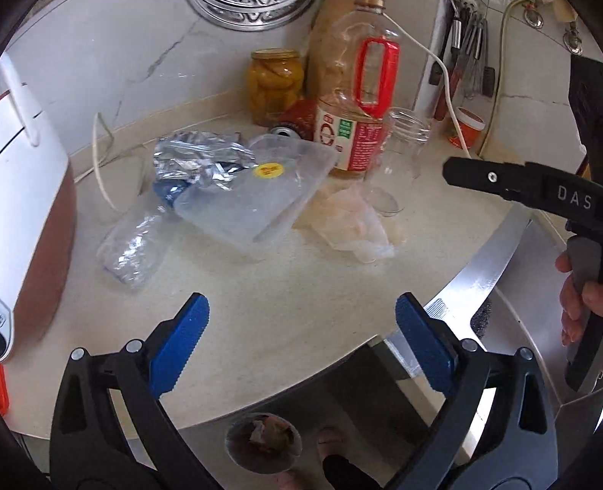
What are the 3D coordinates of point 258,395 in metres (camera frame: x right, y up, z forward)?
(-0.033, -0.117, 0.153)

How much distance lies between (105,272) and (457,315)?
0.391 m

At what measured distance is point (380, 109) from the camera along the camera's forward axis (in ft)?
0.738

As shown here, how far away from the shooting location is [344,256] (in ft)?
0.765

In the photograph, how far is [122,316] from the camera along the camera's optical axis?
0.178 m

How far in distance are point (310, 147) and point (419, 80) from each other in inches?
9.96

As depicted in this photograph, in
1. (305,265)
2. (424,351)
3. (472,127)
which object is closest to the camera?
(424,351)

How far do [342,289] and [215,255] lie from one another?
5.10 inches

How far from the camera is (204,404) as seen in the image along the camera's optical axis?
0.472 ft

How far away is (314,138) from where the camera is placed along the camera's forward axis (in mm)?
291

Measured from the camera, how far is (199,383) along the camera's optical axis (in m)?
0.154

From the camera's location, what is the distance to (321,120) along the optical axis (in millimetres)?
263

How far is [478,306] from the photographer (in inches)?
7.92

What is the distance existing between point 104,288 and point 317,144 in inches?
12.19

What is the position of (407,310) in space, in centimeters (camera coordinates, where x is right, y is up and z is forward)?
(4.8, -3.1, 9.7)

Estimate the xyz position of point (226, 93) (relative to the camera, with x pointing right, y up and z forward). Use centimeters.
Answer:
(-15.8, 31.6, 40.3)

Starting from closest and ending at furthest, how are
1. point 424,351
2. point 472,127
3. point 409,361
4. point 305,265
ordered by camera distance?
point 424,351
point 409,361
point 305,265
point 472,127

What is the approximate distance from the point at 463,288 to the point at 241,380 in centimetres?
24.0

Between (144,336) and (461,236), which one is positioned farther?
(461,236)

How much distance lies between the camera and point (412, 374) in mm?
159

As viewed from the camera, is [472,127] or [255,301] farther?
[472,127]

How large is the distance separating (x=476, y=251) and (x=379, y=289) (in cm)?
16.1

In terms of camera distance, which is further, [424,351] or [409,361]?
[409,361]
